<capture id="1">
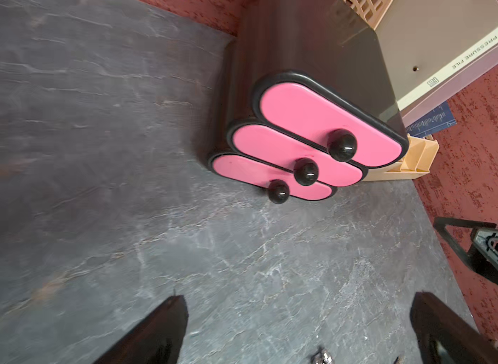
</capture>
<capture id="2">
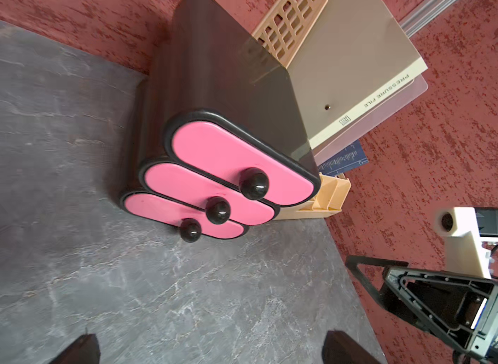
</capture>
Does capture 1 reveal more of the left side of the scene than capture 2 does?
Yes.
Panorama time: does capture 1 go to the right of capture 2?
No.
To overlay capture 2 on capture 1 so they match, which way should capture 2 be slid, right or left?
Right.
